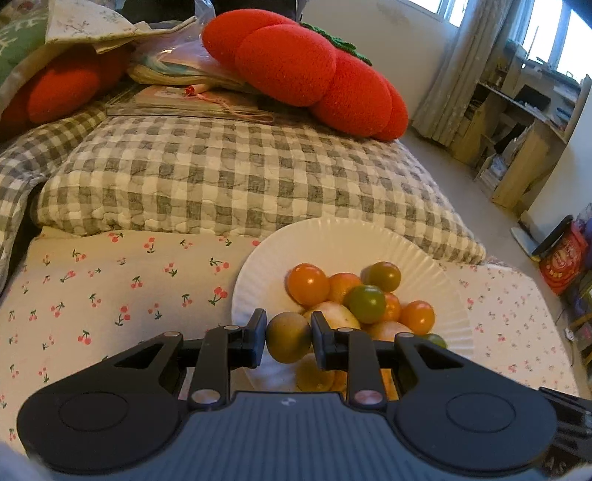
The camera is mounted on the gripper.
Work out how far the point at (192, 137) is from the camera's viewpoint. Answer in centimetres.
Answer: 27.3 cm
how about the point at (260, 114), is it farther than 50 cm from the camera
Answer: no
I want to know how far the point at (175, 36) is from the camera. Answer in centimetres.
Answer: 33.8 cm
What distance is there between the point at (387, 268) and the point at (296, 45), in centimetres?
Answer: 27.9 cm
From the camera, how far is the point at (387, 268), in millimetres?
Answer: 233 mm
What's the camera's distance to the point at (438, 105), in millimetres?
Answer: 1655 mm
